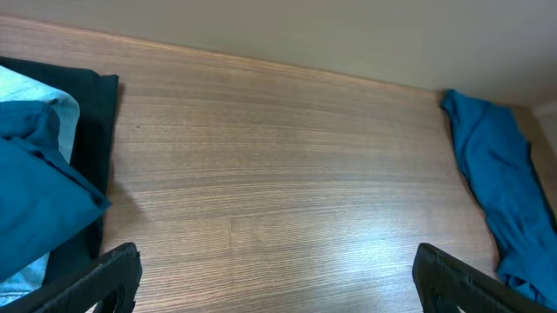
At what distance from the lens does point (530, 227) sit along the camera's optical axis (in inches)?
22.17

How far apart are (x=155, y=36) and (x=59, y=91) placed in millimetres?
196

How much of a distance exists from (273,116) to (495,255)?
510 millimetres

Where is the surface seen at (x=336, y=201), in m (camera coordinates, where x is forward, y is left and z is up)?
(0.454, -0.092, -0.071)

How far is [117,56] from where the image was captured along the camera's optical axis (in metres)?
0.405

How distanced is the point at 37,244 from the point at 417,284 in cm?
27.9

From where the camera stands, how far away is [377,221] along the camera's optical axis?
18.49 inches

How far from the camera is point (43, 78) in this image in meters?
0.342

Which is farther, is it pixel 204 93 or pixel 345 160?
pixel 345 160

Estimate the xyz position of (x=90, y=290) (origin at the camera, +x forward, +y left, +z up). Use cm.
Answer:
(7.1, 4.8, -3.4)

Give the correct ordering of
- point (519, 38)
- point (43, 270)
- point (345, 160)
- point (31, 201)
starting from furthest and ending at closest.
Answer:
1. point (519, 38)
2. point (345, 160)
3. point (43, 270)
4. point (31, 201)

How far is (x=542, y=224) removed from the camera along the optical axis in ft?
1.905

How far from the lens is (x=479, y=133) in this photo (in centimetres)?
63.4

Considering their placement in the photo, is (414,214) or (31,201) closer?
(31,201)

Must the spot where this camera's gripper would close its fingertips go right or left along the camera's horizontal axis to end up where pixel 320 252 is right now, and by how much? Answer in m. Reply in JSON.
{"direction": "right", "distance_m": 0.061}

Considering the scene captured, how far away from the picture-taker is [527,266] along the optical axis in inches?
20.58

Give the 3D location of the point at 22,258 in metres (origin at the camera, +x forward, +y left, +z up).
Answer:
(0.223, 0.205, -0.081)

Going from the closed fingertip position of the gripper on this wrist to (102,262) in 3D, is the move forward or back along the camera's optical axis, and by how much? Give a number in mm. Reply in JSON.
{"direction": "back", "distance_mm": 19}

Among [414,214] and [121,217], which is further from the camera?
[414,214]

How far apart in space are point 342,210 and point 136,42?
16.24 inches

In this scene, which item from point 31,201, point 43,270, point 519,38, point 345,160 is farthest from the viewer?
point 519,38

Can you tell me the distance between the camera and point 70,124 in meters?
0.304

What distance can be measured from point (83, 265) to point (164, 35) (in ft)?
1.090

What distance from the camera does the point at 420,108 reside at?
2.083ft

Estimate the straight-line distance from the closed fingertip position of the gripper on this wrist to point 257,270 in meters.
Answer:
0.296

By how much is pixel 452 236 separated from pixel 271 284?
0.369 metres

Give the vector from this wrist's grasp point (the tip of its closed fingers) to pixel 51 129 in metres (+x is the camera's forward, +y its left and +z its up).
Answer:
(0.156, 0.203, 0.058)
